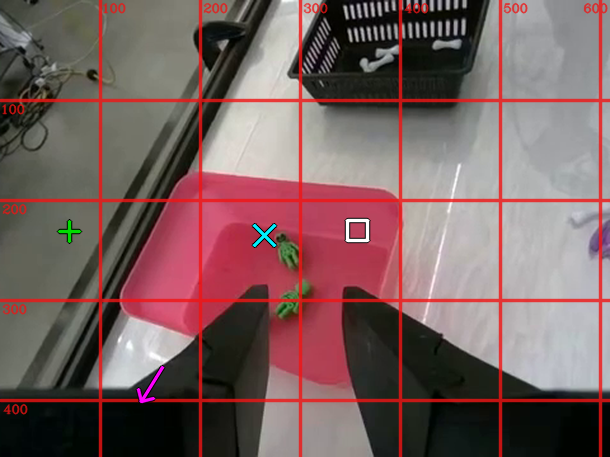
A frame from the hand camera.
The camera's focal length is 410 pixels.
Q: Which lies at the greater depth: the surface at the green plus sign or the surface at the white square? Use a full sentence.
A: Of the two, the surface at the green plus sign and the surface at the white square, the farther is the surface at the green plus sign.
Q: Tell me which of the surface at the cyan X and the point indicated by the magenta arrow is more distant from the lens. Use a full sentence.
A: In this photo, of the surface at the cyan X and the point indicated by the magenta arrow, the more distant one is the surface at the cyan X.
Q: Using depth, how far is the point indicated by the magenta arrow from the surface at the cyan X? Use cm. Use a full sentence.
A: Taking depth into account, the point indicated by the magenta arrow and the surface at the cyan X are 32.8 cm apart.
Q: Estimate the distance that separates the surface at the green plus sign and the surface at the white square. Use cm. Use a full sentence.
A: From the surface at the green plus sign to the surface at the white square it is 182.9 cm.
